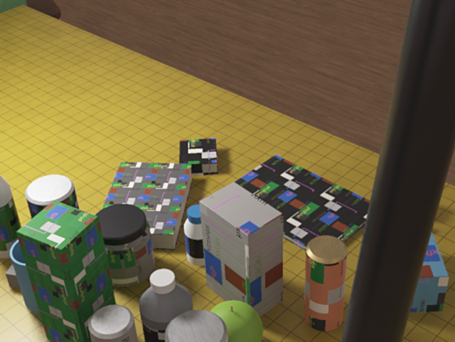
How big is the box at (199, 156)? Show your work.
True size ~ 6.6 cm
Opposite edges: (179, 158), (216, 156)
Apparent size = sqrt((216 - 179)**2 + (158 - 156)**2) = 37 px
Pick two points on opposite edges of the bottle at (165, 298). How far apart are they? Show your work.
True size ~ 7.1 cm
Opposite edges: (142, 326), (178, 284)
Apparent size = sqrt((178 - 142)**2 + (326 - 284)**2) = 55 px
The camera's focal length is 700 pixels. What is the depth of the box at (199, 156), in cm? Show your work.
Distance from the camera = focal length * true size / apparent size = 700 * 6.6 / 37 = 124.9 cm
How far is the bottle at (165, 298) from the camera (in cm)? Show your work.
Distance from the camera = focal length * true size / apparent size = 700 * 7.1 / 55 = 90.4 cm
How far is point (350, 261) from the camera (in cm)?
107.0
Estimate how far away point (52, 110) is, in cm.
147.5
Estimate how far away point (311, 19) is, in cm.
342.9
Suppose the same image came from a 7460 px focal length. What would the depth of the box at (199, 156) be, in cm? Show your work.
Distance from the camera = focal length * true size / apparent size = 7460 * 6.6 / 37 = 1330.7 cm
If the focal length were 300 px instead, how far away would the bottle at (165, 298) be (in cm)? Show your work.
Distance from the camera = focal length * true size / apparent size = 300 * 7.1 / 55 = 38.7 cm
